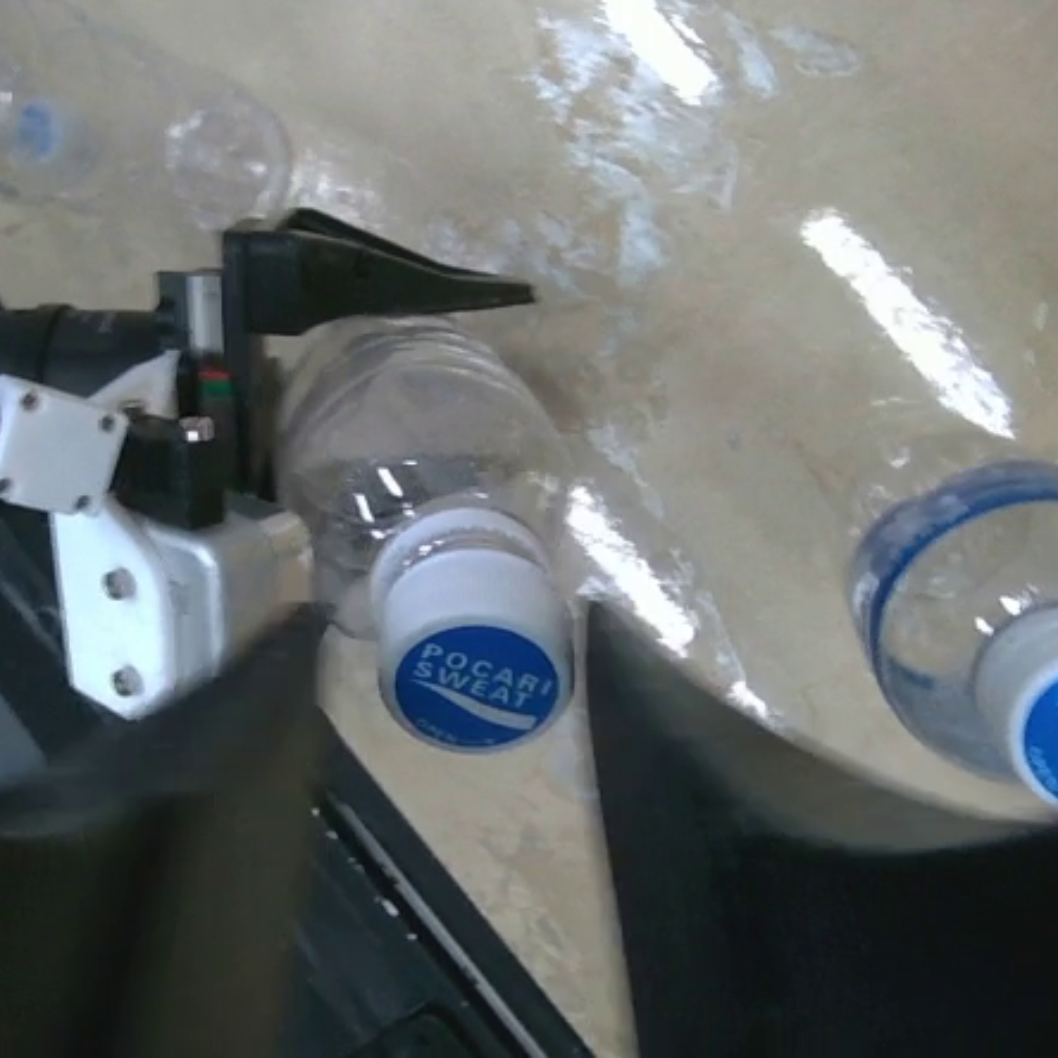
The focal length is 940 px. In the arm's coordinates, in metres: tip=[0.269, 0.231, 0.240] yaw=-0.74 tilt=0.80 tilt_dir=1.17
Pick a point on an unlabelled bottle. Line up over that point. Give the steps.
Unlabelled bottle: pixel (394, 427)
Where the gripper would land: (450, 613)
Gap right in the picture: about -0.024 m
Gap up in the picture: about 0.027 m
Picture right, in the arm's axes = (cos(yaw), sin(yaw)) = (cos(-0.74), sin(-0.74)) = (0.738, -0.674)
Picture up, in the arm's axes = (-sin(yaw), cos(yaw)) = (0.674, 0.738)
Move = gap right * picture right + gap up * picture up = -0.024 * (0.738, -0.674) + 0.027 * (0.674, 0.738) = (0.000, 0.036) m
New position = tip + move = (0.269, 0.231) + (0.000, 0.036) = (0.269, 0.267) m
Length of the move = sqrt(0.000^2 + 0.036^2) = 0.036 m
Lined up before the move (within 0.02 m)? 0.036 >= 0.02, so no
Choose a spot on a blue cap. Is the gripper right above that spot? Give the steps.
Blue cap: pixel (477, 661)
Where the gripper would land: (450, 613)
Gap right in the picture: about 0.008 m
Gap up in the picture: about -0.004 m
Picture right, in the arm's axes = (cos(yaw), sin(yaw)) = (cos(-0.74), sin(-0.74)) = (0.738, -0.674)
Picture up, in the arm's axes = (-sin(yaw), cos(yaw)) = (0.674, 0.738)
Move = gap right * picture right + gap up * picture up = 0.008 * (0.738, -0.674) + (-0.004) * (0.674, 0.738) = (0.003, -0.008) m
New position = tip + move = (0.269, 0.231) + (0.003, -0.008) = (0.272, 0.223) m
Length of the move = sqrt(0.003^2 + (-0.008)^2) = 0.009 m
Lined up (within 0.02 m)? 0.009 < 0.02, so yes
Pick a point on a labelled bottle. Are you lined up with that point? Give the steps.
Labelled bottle: pixel (978, 606)
Where the gripper would land: (450, 613)
Gap right in the picture: about 0.087 m
Gap up in the picture: about -0.007 m
Picture right, in the arm's axes = (cos(yaw), sin(yaw)) = (cos(-0.74), sin(-0.74)) = (0.738, -0.674)
Picture up, in the arm's axes = (-sin(yaw), cos(yaw)) = (0.674, 0.738)
Move = gap right * picture right + gap up * picture up = 0.087 * (0.738, -0.674) + (-0.007) * (0.674, 0.738) = (0.059, -0.064) m
New position = tip + move = (0.269, 0.231) + (0.059, -0.064) = (0.328, 0.167) m
Length of the move = sqrt(0.059^2 + (-0.064)^2) = 0.087 m
Lined up (within 0.02 m)? 0.087 >= 0.02, so no
